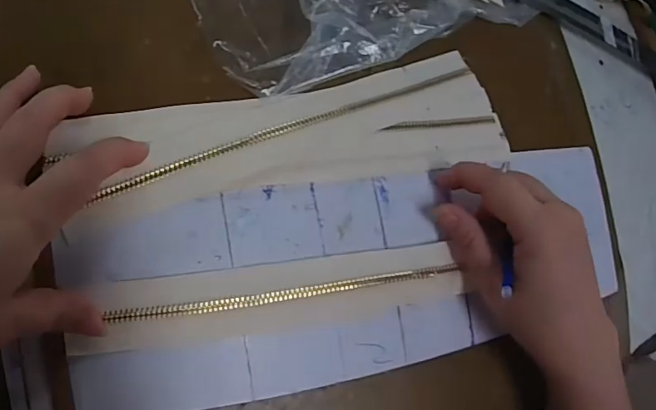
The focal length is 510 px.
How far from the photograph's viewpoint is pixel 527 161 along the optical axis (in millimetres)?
339

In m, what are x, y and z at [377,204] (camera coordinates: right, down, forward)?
(0.028, 0.000, 0.289)

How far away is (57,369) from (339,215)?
6.46 inches

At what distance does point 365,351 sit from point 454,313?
6.2 cm

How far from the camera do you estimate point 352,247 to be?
0.276 metres

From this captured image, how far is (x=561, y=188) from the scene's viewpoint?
1.139 feet

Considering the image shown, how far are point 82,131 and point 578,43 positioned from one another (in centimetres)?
42.0

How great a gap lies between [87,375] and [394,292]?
166 mm

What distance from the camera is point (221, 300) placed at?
0.800 feet

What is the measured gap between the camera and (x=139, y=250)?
23.3cm

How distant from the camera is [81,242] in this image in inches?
8.71

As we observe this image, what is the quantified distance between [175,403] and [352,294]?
0.107m

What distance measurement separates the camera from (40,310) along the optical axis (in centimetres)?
18.3

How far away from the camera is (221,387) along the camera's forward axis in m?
0.236

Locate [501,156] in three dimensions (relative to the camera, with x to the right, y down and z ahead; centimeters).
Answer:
(11.8, -3.2, 33.1)

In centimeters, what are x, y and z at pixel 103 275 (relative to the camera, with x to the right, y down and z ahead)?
(-10.5, 3.4, 22.3)

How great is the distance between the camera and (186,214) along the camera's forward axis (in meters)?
0.245

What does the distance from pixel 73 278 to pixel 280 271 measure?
10.3 cm
